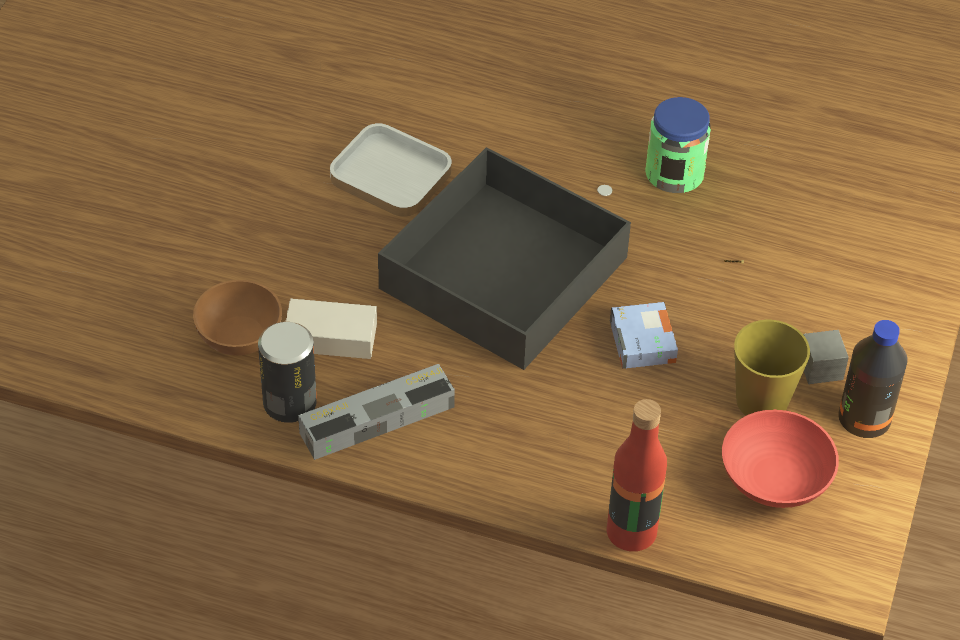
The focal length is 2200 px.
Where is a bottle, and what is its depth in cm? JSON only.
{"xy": [638, 482], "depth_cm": 248.1}
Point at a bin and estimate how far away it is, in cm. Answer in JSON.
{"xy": [504, 257], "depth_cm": 287.9}
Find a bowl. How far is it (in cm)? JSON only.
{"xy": [236, 315], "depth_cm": 280.1}
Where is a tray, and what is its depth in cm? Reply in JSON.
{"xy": [390, 169], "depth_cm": 298.0}
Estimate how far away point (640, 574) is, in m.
2.582
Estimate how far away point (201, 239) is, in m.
2.892
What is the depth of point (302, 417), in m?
2.656
